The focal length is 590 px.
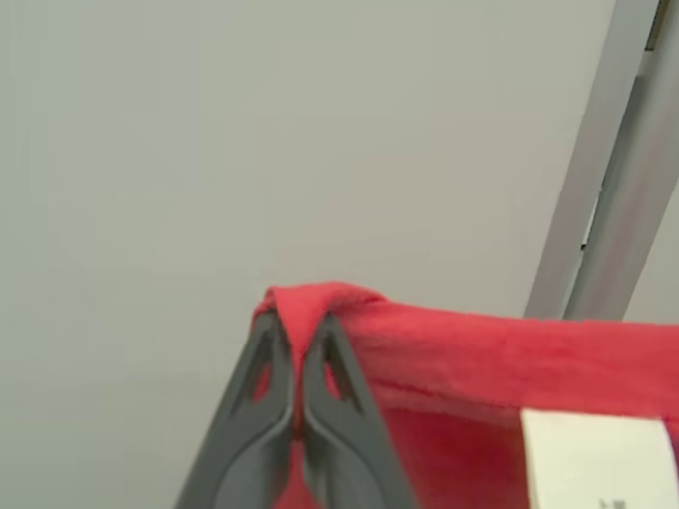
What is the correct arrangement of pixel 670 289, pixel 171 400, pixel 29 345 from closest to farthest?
pixel 29 345 < pixel 171 400 < pixel 670 289

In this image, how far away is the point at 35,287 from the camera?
1.209 feet

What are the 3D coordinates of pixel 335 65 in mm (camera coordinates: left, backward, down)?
(4, -353, -111)

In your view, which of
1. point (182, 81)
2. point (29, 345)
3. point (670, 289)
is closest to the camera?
point (182, 81)

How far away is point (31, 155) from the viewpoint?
1.112 ft

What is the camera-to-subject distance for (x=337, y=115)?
14.33 inches

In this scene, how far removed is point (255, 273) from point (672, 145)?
0.950 ft

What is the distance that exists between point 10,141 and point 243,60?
0.485 ft

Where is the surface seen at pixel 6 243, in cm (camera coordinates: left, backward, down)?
(21.4, -35.5, -0.8)

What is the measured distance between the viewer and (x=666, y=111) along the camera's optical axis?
1.313 feet

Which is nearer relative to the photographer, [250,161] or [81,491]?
[250,161]

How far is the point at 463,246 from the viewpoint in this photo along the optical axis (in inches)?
16.23

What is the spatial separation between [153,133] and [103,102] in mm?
33

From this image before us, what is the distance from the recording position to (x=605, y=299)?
0.452m

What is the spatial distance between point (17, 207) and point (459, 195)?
0.284m

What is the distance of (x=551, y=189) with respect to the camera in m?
0.408

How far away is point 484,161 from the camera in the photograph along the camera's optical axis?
39.2cm

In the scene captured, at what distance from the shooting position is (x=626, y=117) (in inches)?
15.87

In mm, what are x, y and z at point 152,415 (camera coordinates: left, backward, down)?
(141, -419, 121)

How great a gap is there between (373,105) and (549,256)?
168 millimetres

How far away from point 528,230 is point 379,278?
4.21 inches

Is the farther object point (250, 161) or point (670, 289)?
point (670, 289)

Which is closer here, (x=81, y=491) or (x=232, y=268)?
(x=232, y=268)
